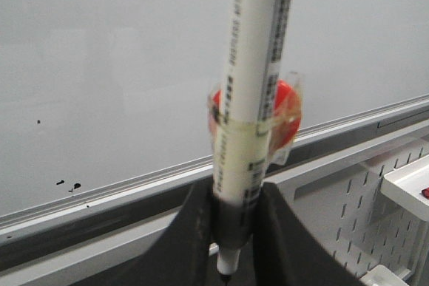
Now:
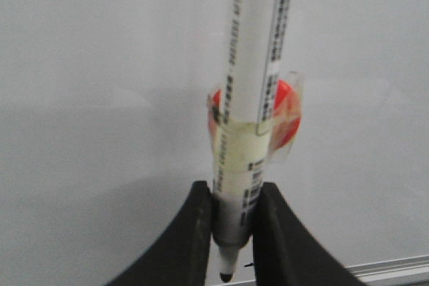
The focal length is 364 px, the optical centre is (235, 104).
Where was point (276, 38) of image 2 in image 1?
moved
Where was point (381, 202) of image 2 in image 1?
[156, 115]
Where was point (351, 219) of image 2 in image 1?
[138, 131]
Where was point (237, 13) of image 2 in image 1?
moved
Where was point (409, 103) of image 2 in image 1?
[148, 37]
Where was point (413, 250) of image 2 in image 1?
[196, 153]
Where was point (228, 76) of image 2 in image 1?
moved
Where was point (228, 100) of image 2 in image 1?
moved
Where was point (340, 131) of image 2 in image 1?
[105, 61]
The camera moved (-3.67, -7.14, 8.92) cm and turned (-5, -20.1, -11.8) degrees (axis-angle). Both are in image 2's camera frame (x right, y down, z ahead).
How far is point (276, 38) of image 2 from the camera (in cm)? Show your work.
Match in image 1: it moved, so can't triangulate
Depth by eye ≈ 8.3 cm
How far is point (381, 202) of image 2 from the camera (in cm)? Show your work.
Match in image 1: (156, 115)
Lens distortion: small
With the camera's turn undone = (156, 115) rotated by (5, 20.1, 11.8) degrees = (287, 80)
Disparity in y = 80 - 202 = -122 px
Pixels from centre = 80 - 104 = -24 px
Depth = (focal length × move down - pixels from centre × move ahead) / disparity = (364 × (-7.14) - (-24) × 8.92) / (-122) = (-2598.96 - (-214.08)) / (-122) = -2384.88 / (-122) = 19.5 cm
